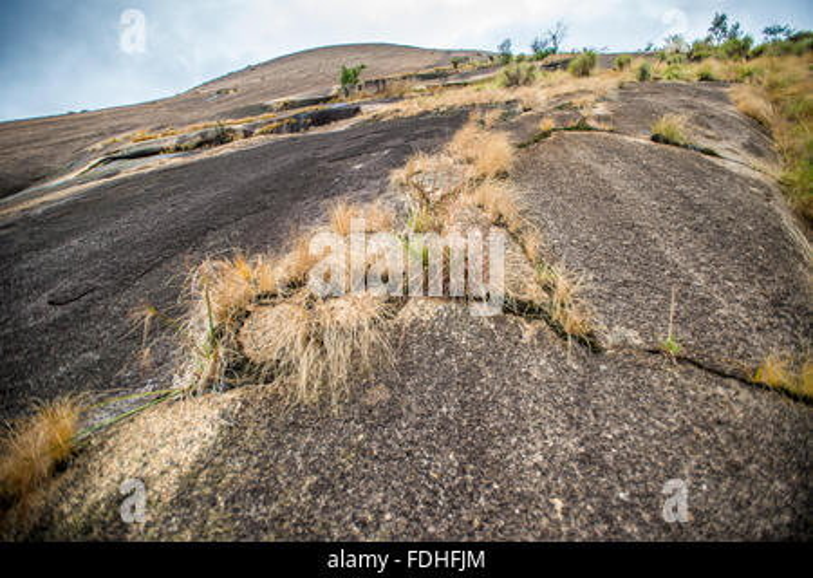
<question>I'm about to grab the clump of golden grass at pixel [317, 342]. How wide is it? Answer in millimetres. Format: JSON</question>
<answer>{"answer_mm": 611}</answer>
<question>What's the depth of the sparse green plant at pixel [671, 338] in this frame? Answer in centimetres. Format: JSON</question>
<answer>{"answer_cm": 146.6}</answer>
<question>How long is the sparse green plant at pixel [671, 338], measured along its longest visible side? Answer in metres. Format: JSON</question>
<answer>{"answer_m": 0.279}</answer>
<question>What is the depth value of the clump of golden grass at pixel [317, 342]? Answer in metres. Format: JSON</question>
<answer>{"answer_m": 1.587}</answer>
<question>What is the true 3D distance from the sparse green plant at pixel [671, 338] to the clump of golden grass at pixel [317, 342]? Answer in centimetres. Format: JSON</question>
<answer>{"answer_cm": 147.1}</answer>
